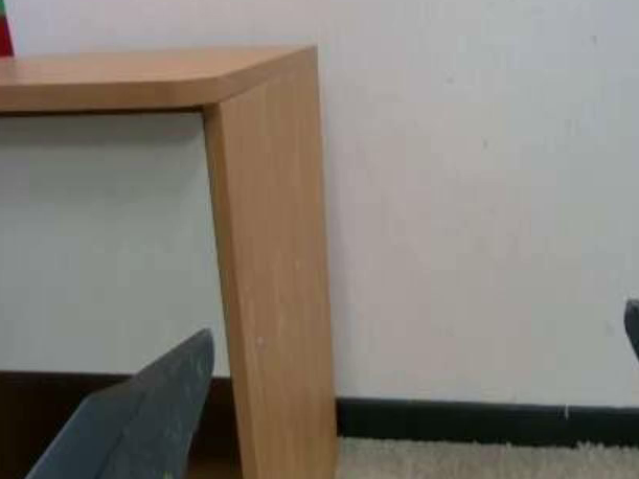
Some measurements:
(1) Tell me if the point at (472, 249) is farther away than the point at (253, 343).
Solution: Yes.
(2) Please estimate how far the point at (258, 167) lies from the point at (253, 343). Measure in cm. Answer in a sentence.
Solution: The real-world distance between the point at (258, 167) and the point at (253, 343) is approximately 10.5 cm.
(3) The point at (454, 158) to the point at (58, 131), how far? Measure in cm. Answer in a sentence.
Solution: The estimated distance from the point at (58, 131) to the point at (454, 158) is 47.4 cm.
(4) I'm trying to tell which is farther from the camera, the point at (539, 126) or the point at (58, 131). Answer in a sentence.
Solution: Of the pair the point at (539, 126) and the point at (58, 131), the one farther out is the point at (539, 126).
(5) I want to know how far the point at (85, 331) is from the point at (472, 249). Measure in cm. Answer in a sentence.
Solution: The point at (85, 331) and the point at (472, 249) sit about 49.4 cm from each other.
